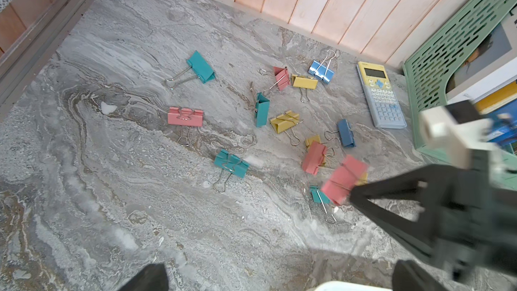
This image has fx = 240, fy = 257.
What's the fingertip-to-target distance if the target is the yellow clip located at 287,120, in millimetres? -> 341 mm.
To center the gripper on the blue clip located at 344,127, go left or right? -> Right!
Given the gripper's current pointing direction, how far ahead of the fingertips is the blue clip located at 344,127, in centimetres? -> Looks like 36 cm.
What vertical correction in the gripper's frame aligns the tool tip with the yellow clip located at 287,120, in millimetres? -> The gripper should go 86 mm down.
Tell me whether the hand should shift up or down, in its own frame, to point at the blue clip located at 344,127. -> Go down.
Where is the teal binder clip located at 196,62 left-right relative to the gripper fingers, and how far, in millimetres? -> I'd say 147 mm left.
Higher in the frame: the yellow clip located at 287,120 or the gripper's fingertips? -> In the frame, the yellow clip located at 287,120 appears higher than the gripper's fingertips.
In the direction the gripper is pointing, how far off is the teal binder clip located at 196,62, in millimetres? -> Still 370 mm.
